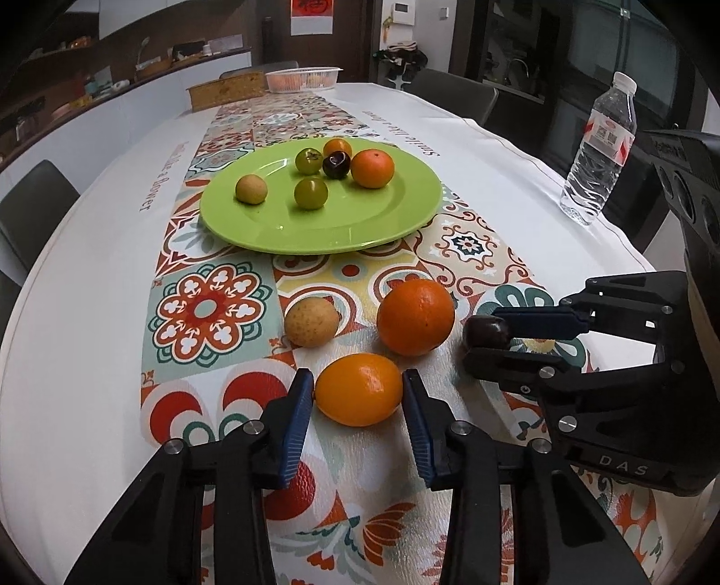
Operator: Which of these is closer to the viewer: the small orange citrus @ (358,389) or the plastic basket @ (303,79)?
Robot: small orange citrus
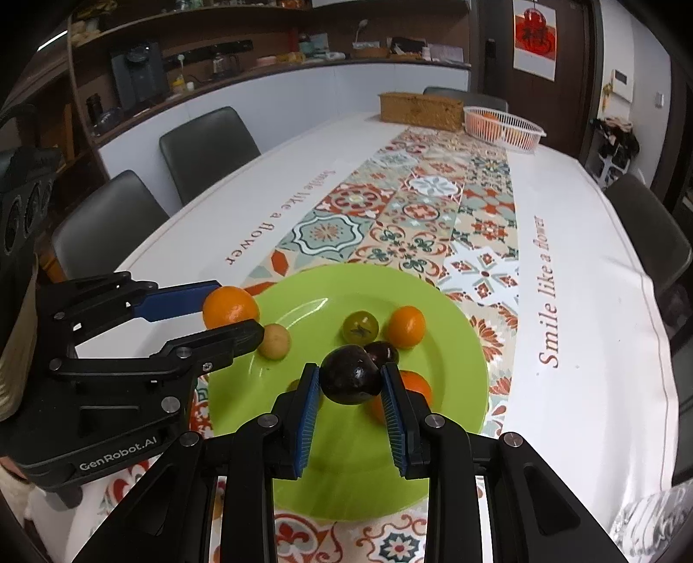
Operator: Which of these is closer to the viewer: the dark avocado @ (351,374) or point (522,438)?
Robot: point (522,438)
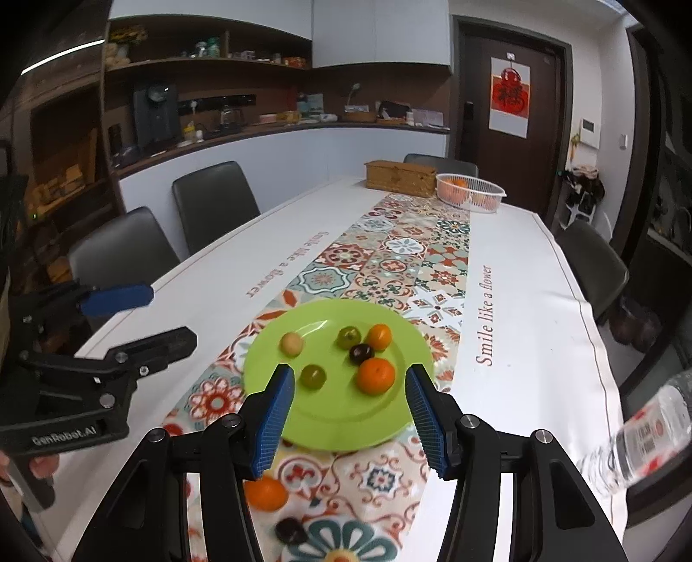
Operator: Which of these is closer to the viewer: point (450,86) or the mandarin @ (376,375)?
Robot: mandarin @ (376,375)
